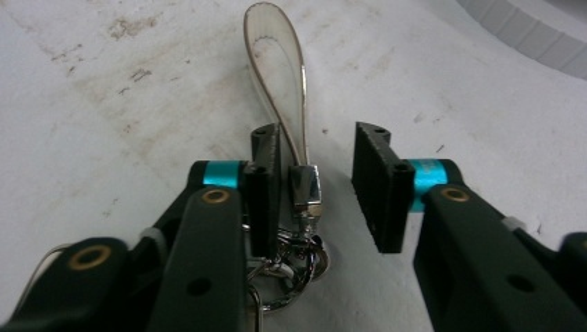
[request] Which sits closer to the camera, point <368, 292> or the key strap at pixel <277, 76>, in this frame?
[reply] Point <368, 292>, I think.
